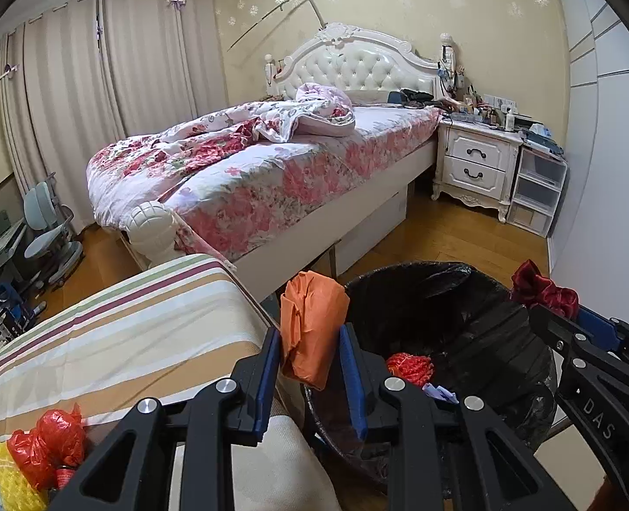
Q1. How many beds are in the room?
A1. There is one bed in the room.

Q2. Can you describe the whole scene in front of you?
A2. You are in a bedroom with a white tufted bed covered in floral bedding, a cluttered white nightstand and long pale curtains. In the foreground, your gripper has a crumpled orange item between its jaws, near a bin lined with a black bag. A striped surface on the left has red and yellow items on it.

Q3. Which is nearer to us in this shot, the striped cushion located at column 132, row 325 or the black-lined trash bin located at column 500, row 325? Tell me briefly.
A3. The striped cushion.

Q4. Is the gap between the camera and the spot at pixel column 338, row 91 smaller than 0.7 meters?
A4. no

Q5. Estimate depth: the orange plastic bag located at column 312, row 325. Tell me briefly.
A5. That's 0.11 meters.

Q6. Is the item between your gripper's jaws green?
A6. No, it is orange.

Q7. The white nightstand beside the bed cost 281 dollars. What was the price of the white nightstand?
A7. 281 dollars

